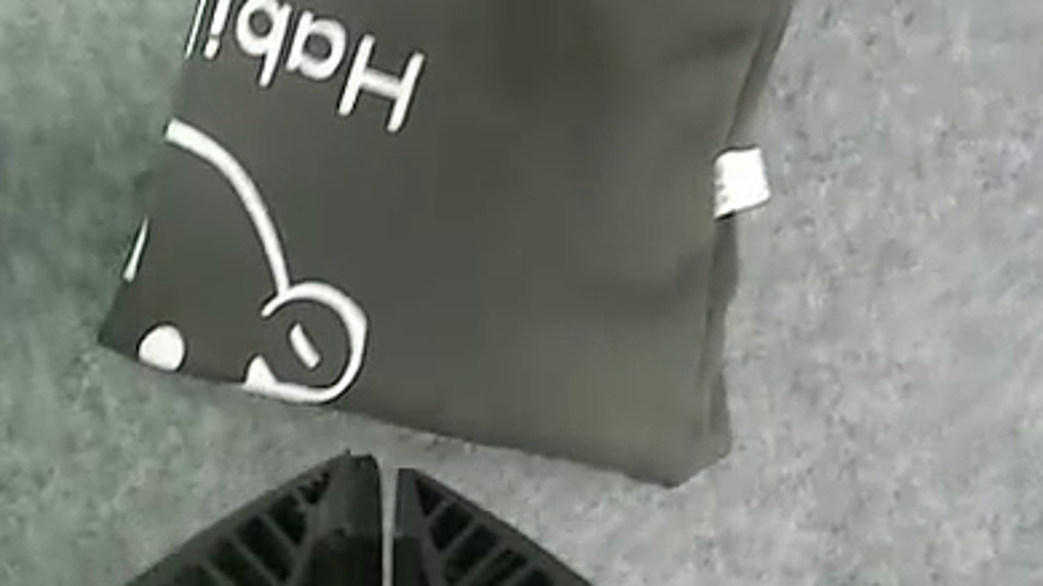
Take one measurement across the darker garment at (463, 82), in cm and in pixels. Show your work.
Physical span ≈ 14.0 cm
Edges: (194, 24), (738, 142)
Span in pixels = √((738 - 194)² + (142 - 24)²) = 557 px
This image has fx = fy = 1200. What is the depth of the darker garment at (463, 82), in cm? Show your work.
Depth = focal length · physical span / span in pixels = 1200 · 14.0 / 557 = 30.2 cm
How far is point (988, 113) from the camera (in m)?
0.366
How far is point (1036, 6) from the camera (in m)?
0.372
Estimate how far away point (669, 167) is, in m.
0.309
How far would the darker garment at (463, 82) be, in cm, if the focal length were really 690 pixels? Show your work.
Depth = focal length · physical span / span in pixels = 690 · 14.0 / 557 = 17.3 cm
